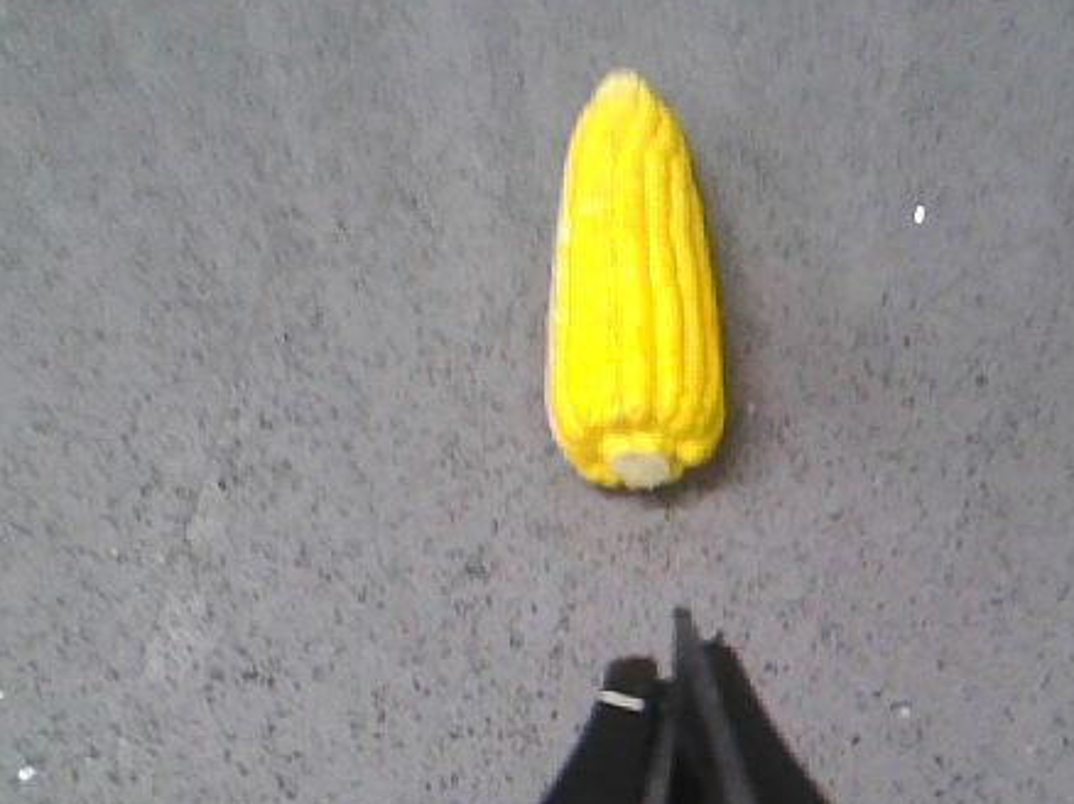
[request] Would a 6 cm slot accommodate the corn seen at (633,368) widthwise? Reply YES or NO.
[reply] YES
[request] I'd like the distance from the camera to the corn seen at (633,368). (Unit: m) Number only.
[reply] 0.330
